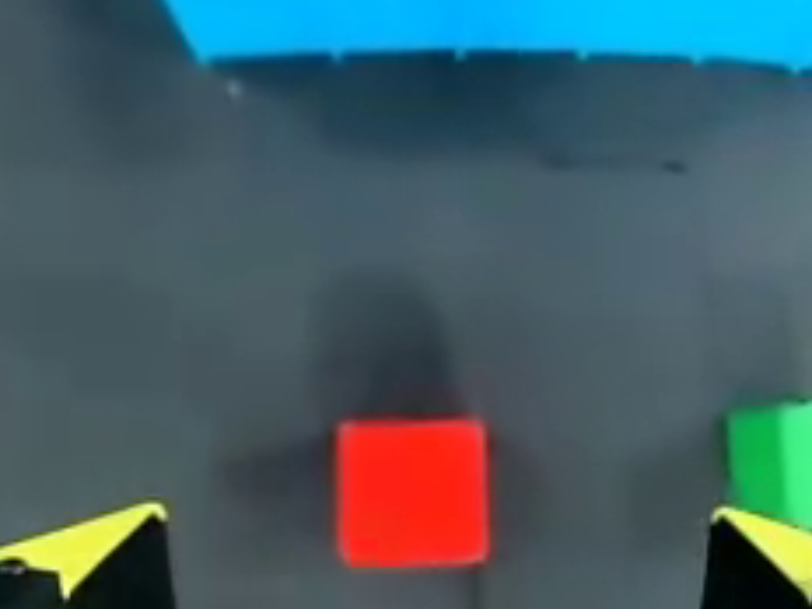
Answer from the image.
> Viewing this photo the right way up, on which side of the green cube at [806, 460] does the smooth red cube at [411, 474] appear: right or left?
left
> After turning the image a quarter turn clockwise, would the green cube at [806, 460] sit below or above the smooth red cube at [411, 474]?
below
